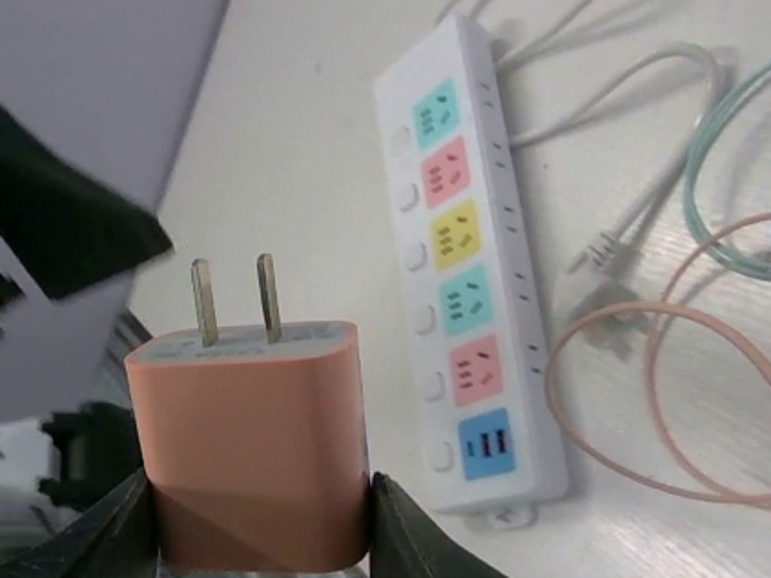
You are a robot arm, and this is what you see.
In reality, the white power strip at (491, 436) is 8.0 centimeters wide.
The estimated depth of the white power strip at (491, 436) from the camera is 38.2 centimeters.
